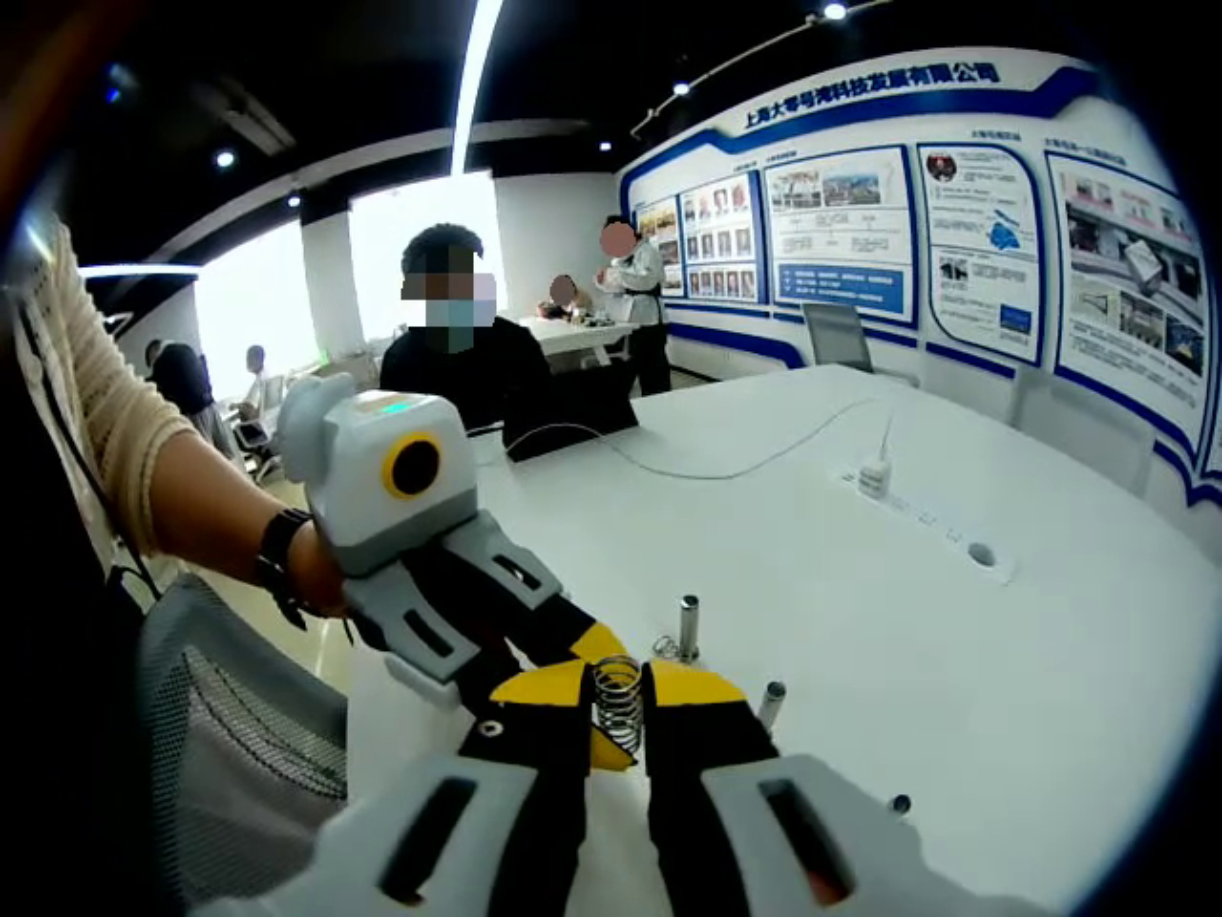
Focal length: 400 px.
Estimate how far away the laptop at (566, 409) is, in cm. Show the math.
True span ≈ 21.5 cm
Endpoints: (503, 429), (629, 390)
Apparent span = √((629 − 503)² + (429 − 390)²) = 132 px
Depth = focal length × true span / apparent span = 400 × 21.5 / 132 = 65.2 cm
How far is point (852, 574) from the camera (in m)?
0.315
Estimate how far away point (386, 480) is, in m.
0.132
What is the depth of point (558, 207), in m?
3.908
